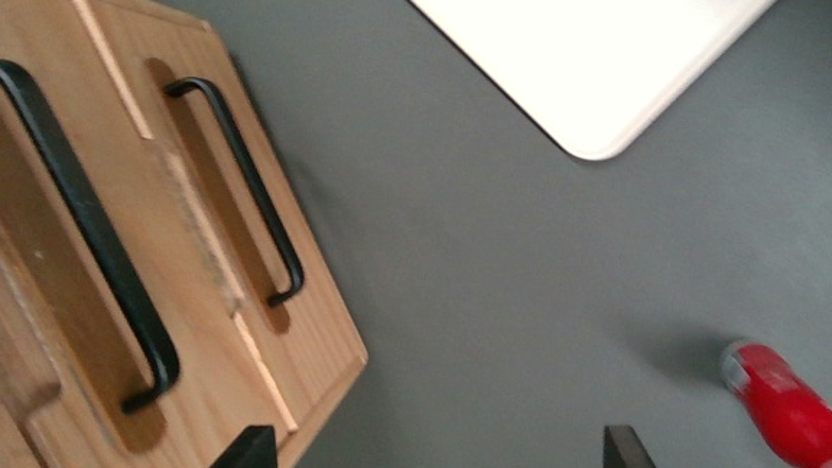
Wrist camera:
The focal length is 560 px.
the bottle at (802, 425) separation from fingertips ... 33.8 centimetres
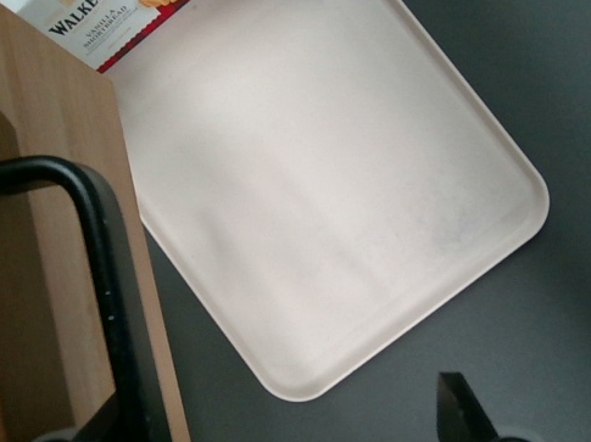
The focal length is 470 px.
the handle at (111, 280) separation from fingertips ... 6.9 centimetres
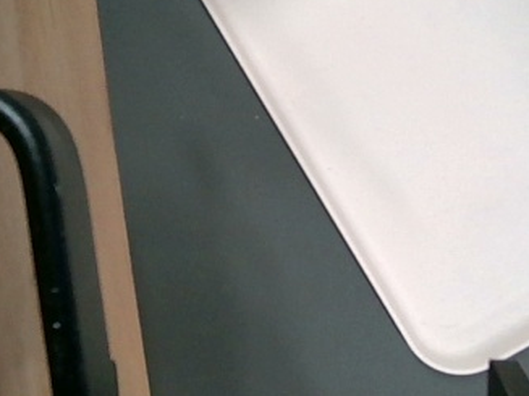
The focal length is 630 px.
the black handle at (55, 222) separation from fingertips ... 7.1 centimetres
